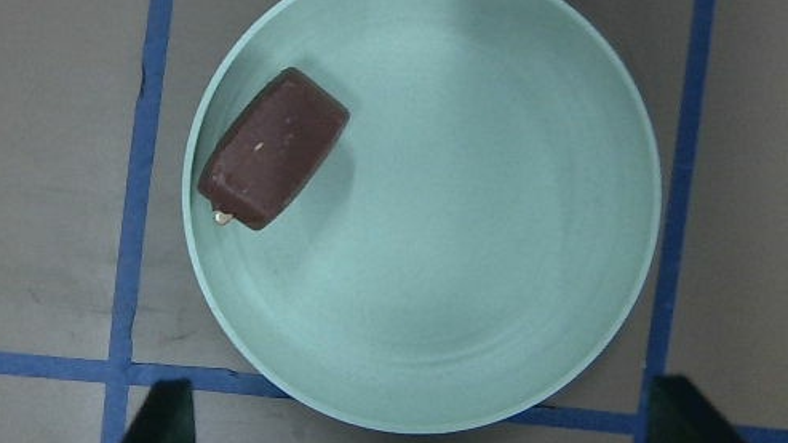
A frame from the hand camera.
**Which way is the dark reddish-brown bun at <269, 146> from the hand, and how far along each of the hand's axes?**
Left: 46 millimeters, up: 38 millimeters, forward: 128 millimeters.

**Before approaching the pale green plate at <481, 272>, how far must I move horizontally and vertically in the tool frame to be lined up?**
Right: 43 millimeters, down: 25 millimeters.

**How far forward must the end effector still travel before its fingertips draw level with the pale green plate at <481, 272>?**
170 millimeters.

